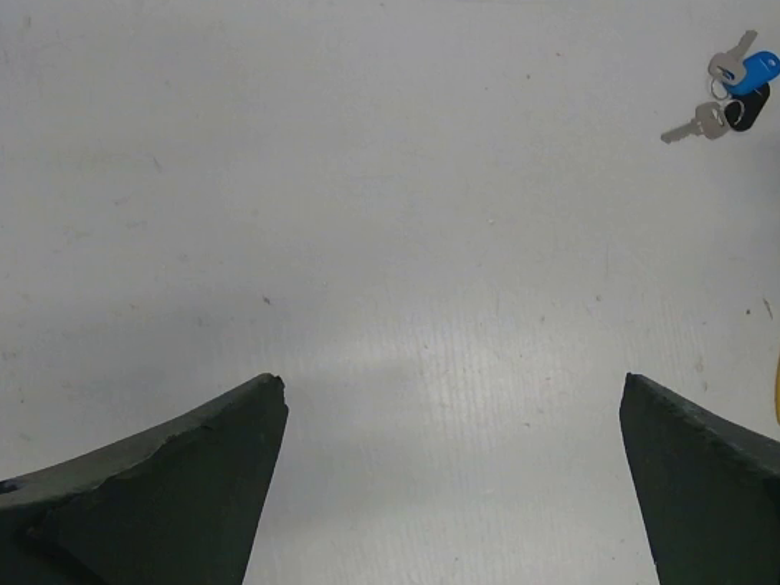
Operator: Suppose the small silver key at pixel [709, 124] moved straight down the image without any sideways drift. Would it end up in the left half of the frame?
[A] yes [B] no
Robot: B
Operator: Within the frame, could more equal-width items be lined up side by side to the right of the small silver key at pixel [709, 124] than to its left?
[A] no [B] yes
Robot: A
